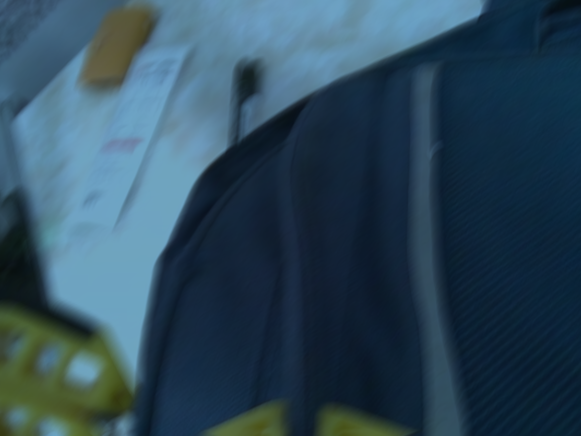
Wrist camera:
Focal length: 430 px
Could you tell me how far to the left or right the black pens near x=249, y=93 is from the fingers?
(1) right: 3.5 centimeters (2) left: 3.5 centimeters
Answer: (2) left: 3.5 centimeters
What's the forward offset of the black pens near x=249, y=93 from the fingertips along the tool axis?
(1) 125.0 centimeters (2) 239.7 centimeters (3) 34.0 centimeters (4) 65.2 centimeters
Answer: (3) 34.0 centimeters
